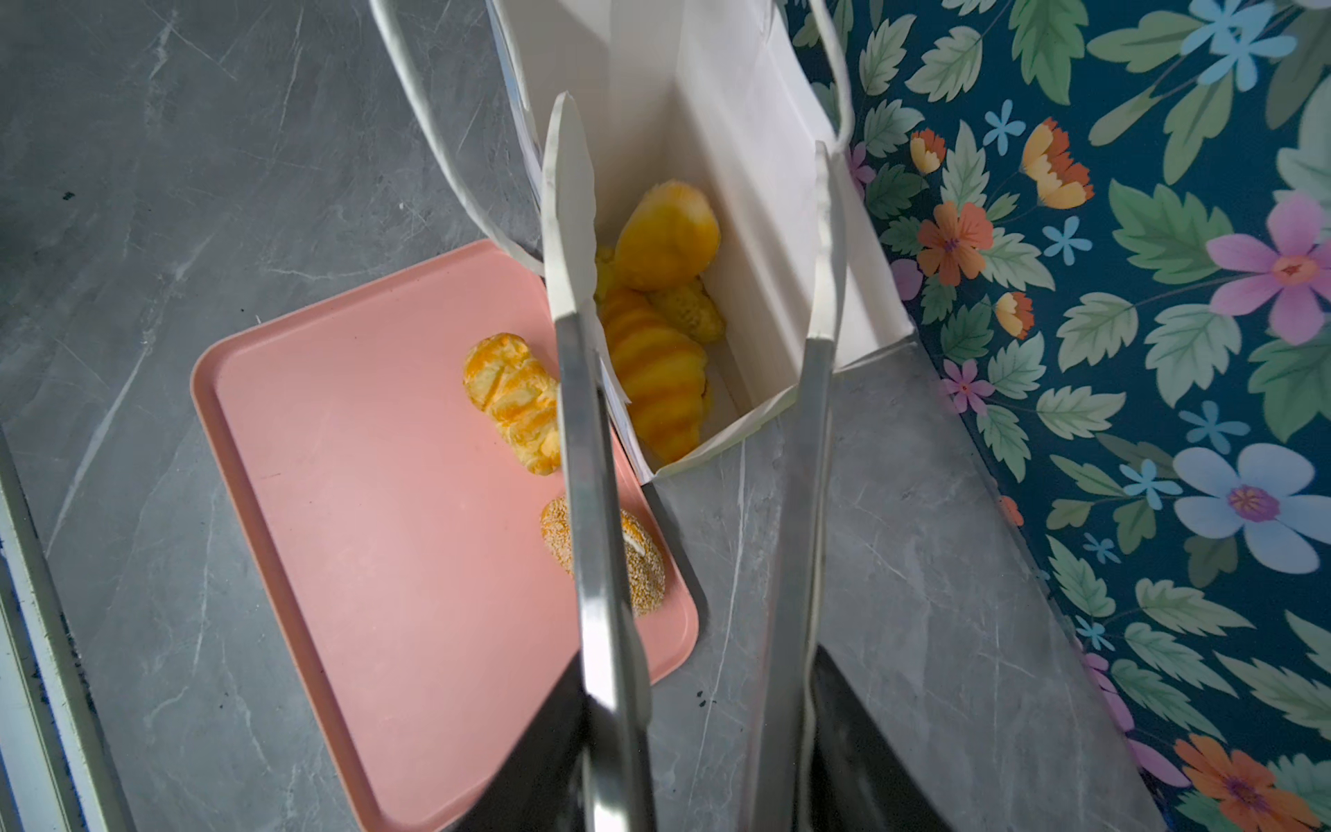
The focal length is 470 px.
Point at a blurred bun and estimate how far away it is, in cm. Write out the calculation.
Pixel: (667, 234)
Edges: (637, 290), (701, 192)
Apparent span = √((701 − 637)² + (290 − 192)²) = 117 px
Actual span ≈ 7.6 cm
Depth = focal length × actual span / apparent span = 470 × 7.6 / 117 = 30.5 cm
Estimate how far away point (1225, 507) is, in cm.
32.7
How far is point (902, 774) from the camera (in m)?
0.07
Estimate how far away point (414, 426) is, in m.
0.39
